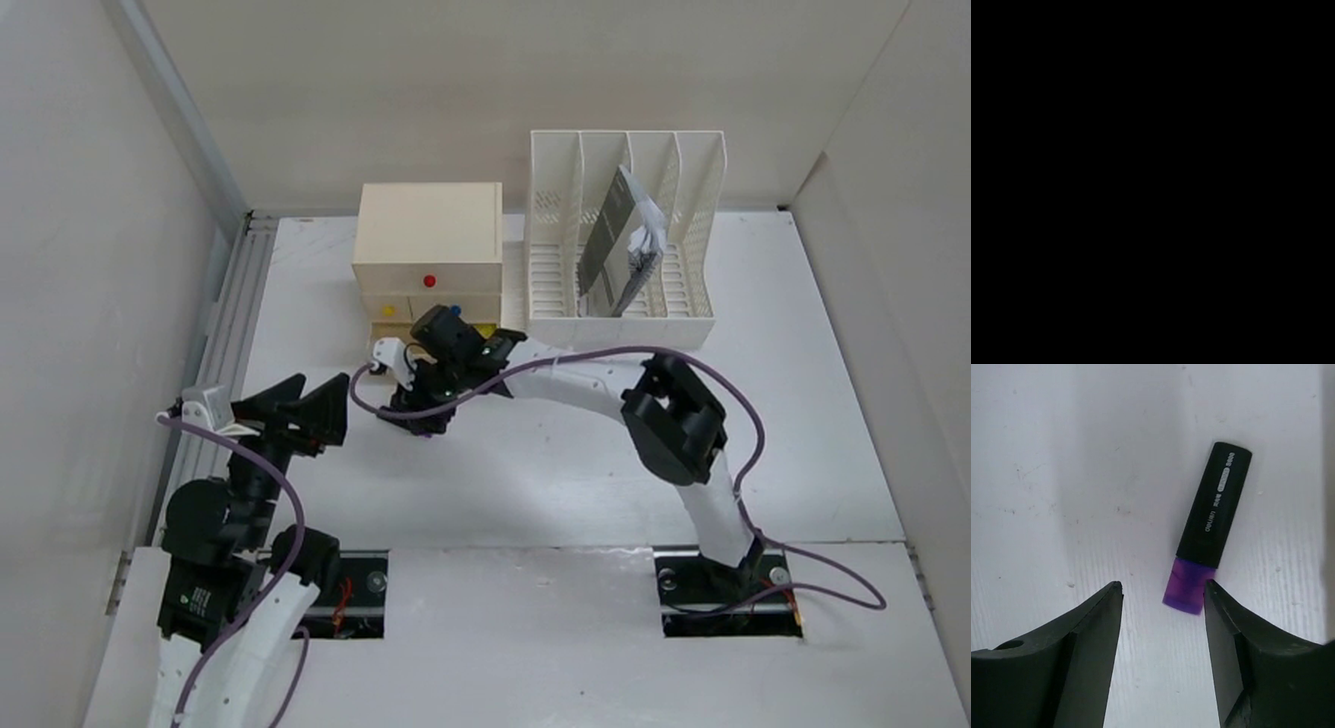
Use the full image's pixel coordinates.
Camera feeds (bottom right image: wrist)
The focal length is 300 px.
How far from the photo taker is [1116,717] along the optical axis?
0.217 m

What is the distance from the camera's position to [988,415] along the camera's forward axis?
0.692 feet

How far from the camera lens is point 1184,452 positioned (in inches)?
7.36

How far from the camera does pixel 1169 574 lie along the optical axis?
19.7 cm

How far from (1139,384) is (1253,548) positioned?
0.125 metres

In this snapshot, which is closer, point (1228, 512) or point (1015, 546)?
point (1228, 512)

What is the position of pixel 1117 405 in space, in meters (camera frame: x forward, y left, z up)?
(0.192, 0.022, 0.089)

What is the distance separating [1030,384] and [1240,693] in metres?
0.219

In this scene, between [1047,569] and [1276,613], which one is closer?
[1276,613]

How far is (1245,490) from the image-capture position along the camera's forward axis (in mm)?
182

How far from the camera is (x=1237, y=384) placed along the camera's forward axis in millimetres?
176

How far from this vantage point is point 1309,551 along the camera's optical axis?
0.584ft

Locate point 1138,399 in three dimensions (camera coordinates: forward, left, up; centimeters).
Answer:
(18.9, 0.9, 9.2)

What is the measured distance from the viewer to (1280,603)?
0.185 m

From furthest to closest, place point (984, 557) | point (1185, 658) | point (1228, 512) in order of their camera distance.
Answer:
point (984, 557), point (1185, 658), point (1228, 512)

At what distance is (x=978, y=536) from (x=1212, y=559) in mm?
168

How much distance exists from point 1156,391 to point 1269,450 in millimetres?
79
